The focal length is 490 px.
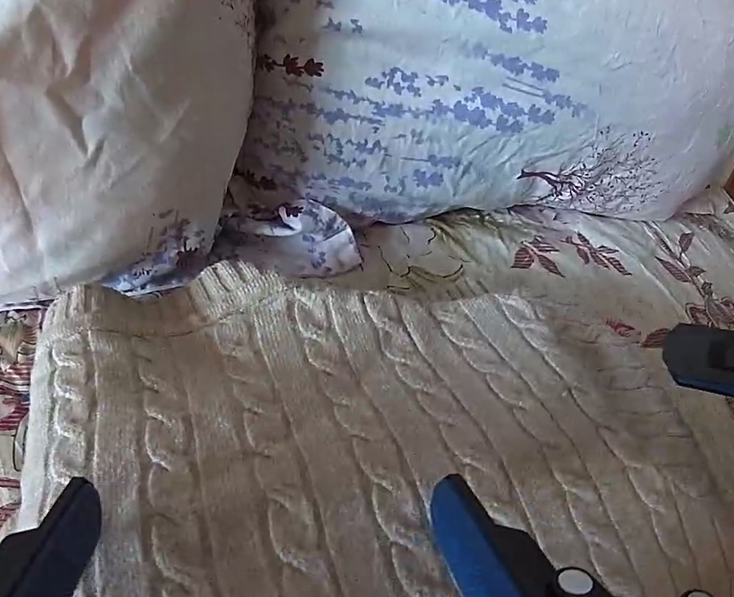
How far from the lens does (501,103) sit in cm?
22.5

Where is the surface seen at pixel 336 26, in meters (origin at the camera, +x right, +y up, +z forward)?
(-0.008, 0.119, 0.192)

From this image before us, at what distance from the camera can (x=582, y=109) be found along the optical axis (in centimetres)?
23.2

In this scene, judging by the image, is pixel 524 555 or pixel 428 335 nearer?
pixel 524 555

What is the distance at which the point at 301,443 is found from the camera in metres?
0.138

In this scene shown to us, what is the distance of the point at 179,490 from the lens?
0.113 meters

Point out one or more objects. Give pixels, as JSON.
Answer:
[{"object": "cream cable-knit sweater", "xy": [335, 475]}]

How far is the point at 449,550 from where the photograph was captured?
96 mm

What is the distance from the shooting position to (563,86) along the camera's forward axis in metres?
0.220

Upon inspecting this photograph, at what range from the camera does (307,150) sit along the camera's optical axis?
23.1 centimetres

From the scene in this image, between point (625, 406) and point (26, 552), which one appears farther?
point (625, 406)

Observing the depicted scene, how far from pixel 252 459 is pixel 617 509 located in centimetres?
11.8

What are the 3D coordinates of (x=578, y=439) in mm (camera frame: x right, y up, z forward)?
(74, -45, 152)

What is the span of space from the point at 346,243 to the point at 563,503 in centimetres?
16.4

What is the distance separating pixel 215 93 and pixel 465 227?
169 millimetres

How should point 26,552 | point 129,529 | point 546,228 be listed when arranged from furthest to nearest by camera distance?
point 546,228 → point 129,529 → point 26,552

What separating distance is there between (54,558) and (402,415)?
0.363ft

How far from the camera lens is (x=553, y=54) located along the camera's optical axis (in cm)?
20.6
